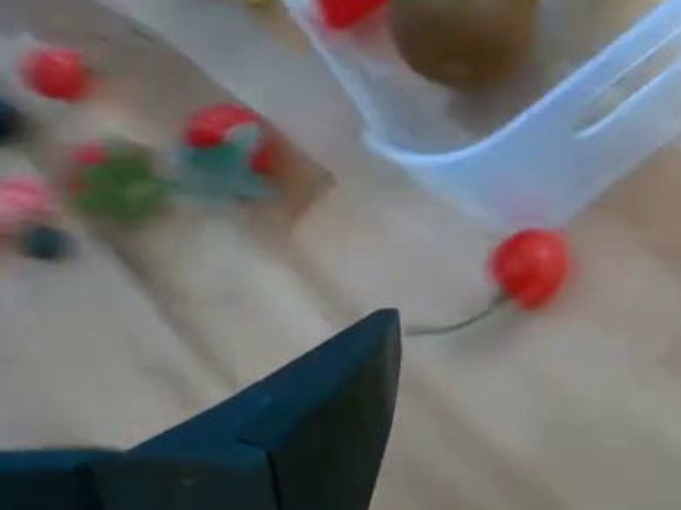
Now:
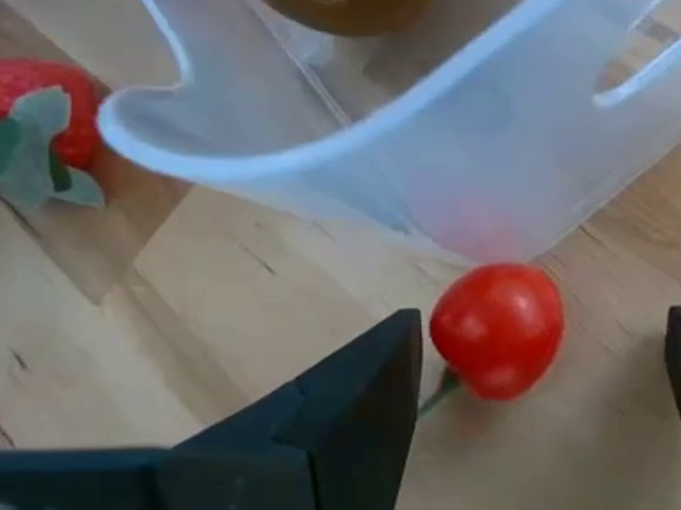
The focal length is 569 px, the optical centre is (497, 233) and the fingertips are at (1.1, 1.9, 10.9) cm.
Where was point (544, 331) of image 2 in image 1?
[559, 269]
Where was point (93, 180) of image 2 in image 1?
[266, 182]
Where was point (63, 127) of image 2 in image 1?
[254, 147]
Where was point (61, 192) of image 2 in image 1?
[251, 189]
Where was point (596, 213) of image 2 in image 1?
[594, 202]
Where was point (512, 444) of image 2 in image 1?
[538, 341]
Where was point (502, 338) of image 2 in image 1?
[532, 274]
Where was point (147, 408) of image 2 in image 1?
[302, 325]
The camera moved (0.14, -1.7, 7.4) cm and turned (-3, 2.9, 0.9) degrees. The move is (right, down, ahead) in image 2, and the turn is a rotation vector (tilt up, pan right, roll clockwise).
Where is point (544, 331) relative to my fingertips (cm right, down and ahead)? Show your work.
Same point in image 1: (559, 269)
Lens distortion: small
Corrected for the turn = (559, 269) rotated by (3, -2.9, -0.9) degrees = (530, 238)
Shift in y = 238 − 331 = -93 px
Pixels from centre = 238 − 233 = 5 px
Depth = (focal length × move down − pixels from centre × move ahead) ÷ shift = (569 × (-1.7) − 5 × 7.4) ÷ (-93) = (-967.3 − 37) ÷ (-93) = -1004.3 ÷ (-93) = 10.8 cm
Right of the camera = (x − centre x) × depth ÷ focal length = (544 − 497) × 10.8 ÷ 569 = 0.9 cm
Down from the camera = (y − centre y) × depth ÷ focal length = (331 − 233) × 10.8 ÷ 569 = 1.9 cm
From the fingertips = (right, down, depth) − fingertips = (0.9, 1.9, 10.8) − (1.1, 1.9, 10.9) = (-0.2, 0.0, -0.1) cm
Is that point where the fingertips would close? yes
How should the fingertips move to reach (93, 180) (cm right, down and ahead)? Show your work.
Same point in image 1: (266, 182)
Lens distortion: small
Corrected for the turn = (266, 182) rotated by (3, -2.9, -0.9) degrees = (229, 154)
Shift in x = 229 − 93 = 136 px
Pixels from centre = 229 − 497 = -268 px
Depth = (focal length × move right − pixels from centre × move ahead) ÷ shift = (569 × 0.14 − (-268) × 7.4) ÷ 136 = (79.66 − (-1983.2)) ÷ 136 = 2062.86 ÷ 136 = 15.2 cm
Right of the camera ≈ -11.0 cm
Down from the camera ≈ -1.4 cm
From the fingertips = (right, down, depth) − fingertips = (-11.0, -1.4, 15.2) − (1.1, 1.9, 10.9) = (-12.1, -3.3, 4.3) cm
Is that point where the fingertips would close? no
